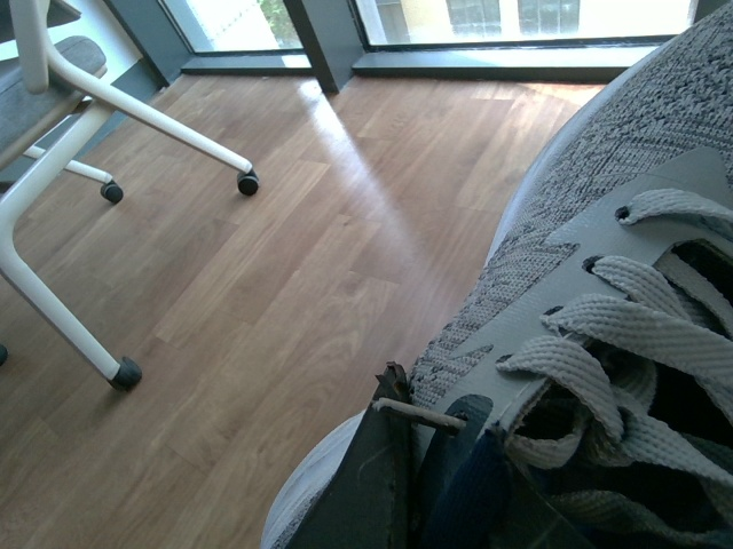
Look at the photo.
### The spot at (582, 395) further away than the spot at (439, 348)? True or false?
False.

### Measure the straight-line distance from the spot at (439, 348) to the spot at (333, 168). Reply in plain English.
Roughly 1054mm in a straight line.

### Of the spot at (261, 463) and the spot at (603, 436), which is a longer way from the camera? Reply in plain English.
I think the spot at (261, 463).

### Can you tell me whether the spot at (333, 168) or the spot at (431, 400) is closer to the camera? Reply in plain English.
Pretty sure it's the spot at (431, 400).

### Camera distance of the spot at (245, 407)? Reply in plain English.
Approximately 742mm.

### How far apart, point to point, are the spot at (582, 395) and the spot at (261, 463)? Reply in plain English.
I get 680mm.

